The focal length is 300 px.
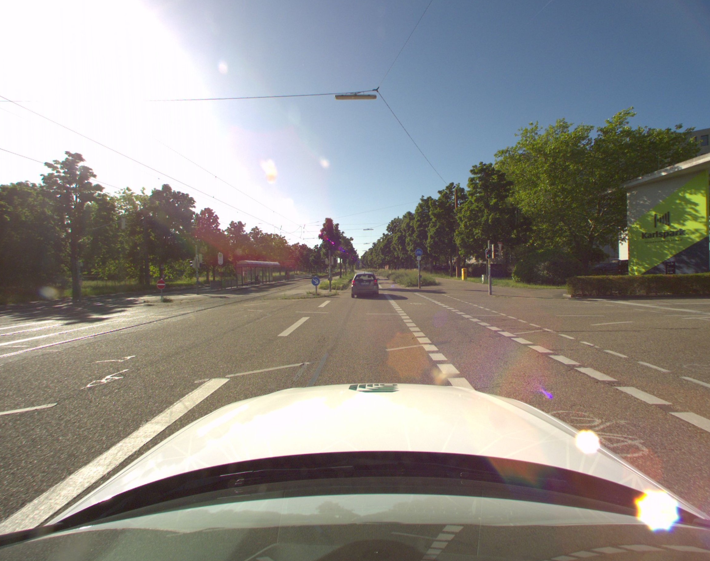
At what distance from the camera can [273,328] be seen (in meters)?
8.65

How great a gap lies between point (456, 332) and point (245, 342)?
16.5 feet

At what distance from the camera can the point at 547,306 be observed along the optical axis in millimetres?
11655

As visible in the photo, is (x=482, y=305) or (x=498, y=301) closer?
(x=482, y=305)

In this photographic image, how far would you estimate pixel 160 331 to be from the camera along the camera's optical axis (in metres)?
8.73

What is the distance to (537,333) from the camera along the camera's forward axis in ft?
22.8

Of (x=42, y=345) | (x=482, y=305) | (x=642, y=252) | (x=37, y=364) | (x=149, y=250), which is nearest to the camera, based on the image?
(x=37, y=364)

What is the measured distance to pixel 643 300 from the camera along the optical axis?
13.3 meters

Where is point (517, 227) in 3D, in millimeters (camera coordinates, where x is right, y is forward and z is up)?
(14445, 25498, 4610)

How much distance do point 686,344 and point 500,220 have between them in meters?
19.5

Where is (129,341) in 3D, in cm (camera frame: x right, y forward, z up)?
(-545, 757, -146)

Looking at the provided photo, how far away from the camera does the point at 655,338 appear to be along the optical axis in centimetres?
617

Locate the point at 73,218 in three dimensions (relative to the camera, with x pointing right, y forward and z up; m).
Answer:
(-25.32, 28.01, 5.56)

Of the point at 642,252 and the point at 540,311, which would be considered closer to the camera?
the point at 540,311

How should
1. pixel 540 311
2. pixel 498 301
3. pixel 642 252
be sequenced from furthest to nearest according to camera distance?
pixel 642 252
pixel 498 301
pixel 540 311

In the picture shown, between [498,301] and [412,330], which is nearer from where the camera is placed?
[412,330]

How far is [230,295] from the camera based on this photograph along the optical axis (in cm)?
2252

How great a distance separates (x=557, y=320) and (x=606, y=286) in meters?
9.60

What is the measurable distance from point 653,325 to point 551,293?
10.4 m

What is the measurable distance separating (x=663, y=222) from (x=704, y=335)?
2237cm

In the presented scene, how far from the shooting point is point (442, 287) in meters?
23.6

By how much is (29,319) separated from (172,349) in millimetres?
11414

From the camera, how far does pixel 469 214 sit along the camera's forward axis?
79.5 ft
